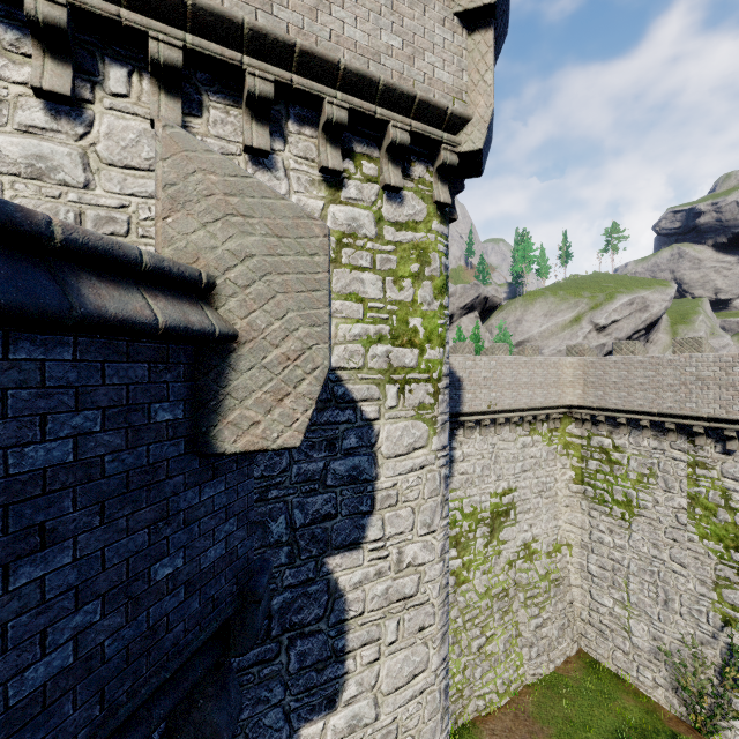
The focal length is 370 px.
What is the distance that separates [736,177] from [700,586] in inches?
3991

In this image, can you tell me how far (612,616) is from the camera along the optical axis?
18.7 m

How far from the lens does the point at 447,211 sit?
642 centimetres

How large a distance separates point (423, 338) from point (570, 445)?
18.4m

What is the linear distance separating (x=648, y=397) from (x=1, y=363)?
20970 mm

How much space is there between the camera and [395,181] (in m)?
5.54

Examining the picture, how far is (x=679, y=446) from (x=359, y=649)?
57.4 ft

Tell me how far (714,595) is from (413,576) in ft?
57.2

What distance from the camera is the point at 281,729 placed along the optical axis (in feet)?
16.1

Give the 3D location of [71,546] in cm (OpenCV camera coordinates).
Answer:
(-143, 85, 177)

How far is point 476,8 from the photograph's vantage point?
570cm

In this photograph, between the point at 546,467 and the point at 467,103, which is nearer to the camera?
the point at 467,103

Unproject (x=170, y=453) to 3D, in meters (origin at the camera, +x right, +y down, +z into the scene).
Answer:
(-1.26, 0.53, 2.33)

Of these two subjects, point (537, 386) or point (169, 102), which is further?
point (537, 386)

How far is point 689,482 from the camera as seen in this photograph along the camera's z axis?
15.9 metres

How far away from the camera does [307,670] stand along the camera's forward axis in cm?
507

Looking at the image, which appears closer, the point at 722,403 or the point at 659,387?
the point at 722,403

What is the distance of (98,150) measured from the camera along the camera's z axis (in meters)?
3.96

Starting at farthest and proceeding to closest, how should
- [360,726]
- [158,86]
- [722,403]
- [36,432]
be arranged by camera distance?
[722,403], [360,726], [158,86], [36,432]

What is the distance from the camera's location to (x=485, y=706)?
16.3 metres

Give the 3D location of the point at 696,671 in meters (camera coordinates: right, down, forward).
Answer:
(13.78, 12.71, 15.55)

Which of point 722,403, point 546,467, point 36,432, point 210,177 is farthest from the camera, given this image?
point 546,467

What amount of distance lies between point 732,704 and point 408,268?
22211mm
